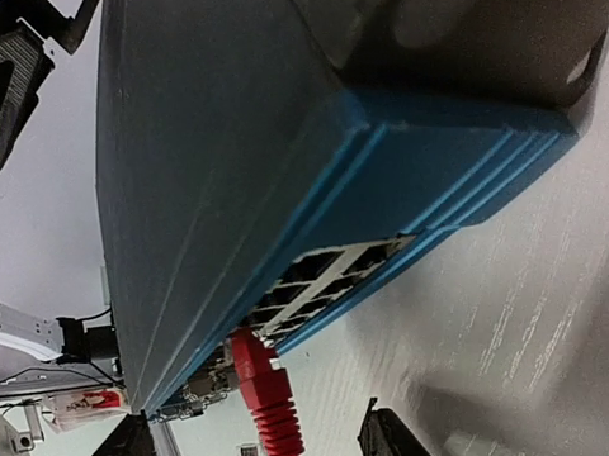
What's the distance to the red plug seen at x=258, y=369 from the camera position? Measure in centimetres.
10.0 centimetres

Is the surface at x=504, y=124 nearer to the point the photo was taken from than the surface at x=388, y=383?
Yes

Between the surface at x=20, y=218 and the surface at x=454, y=450, which is nearer the lens?
The surface at x=454, y=450

So how far away from us is the surface at x=500, y=110 in this picture? Measure in centimetres.
4.6 centimetres

What's the z-distance of the surface at x=438, y=351 from the camera? Measure in centimetres.
8.9 centimetres

Estimate how far from the lens the surface at x=245, y=333 is. Measure in centimetres.
10.3 centimetres

How long would a straight line from the surface at x=245, y=333 to the surface at x=504, y=124 be? Measure in centimetres.
7.8 centimetres

